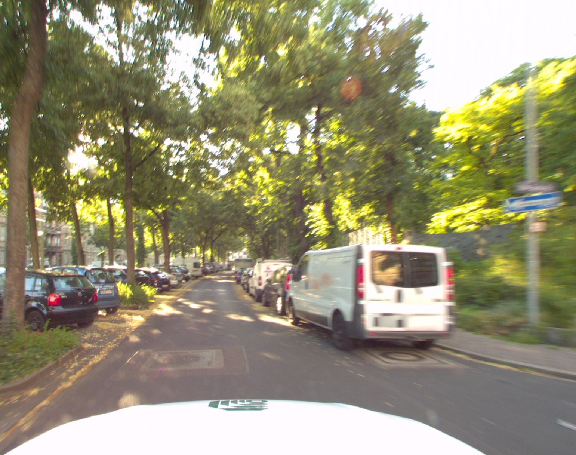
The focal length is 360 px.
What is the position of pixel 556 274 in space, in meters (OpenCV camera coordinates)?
(5.76, 1.06, 8.88)

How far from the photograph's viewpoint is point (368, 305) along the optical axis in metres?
6.41

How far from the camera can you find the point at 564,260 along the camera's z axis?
896 cm

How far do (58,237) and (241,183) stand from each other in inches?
2652

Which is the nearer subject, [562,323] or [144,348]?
[144,348]

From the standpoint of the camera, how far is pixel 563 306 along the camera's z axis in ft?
24.7

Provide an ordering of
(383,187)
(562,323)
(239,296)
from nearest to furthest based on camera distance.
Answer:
(562,323)
(383,187)
(239,296)

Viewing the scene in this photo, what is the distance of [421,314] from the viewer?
261 inches

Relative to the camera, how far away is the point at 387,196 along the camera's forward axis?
15.4 metres

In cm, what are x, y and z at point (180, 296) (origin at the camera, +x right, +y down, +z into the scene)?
(-609, 381, 1940)

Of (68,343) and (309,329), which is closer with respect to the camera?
(68,343)

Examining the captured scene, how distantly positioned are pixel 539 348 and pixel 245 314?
7.42 metres

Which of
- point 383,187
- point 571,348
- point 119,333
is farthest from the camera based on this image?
point 383,187

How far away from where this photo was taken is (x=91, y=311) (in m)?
8.16

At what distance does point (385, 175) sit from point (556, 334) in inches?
341

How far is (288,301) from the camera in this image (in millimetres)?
10269

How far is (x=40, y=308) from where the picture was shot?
715 centimetres

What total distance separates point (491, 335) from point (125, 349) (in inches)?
300

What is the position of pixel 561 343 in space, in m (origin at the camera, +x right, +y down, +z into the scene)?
(4.93, 2.13, 7.34)

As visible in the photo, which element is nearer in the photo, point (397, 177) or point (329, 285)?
point (329, 285)

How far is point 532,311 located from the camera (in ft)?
27.8

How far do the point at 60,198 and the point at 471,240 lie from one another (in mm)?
22683

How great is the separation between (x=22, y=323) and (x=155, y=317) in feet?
19.8
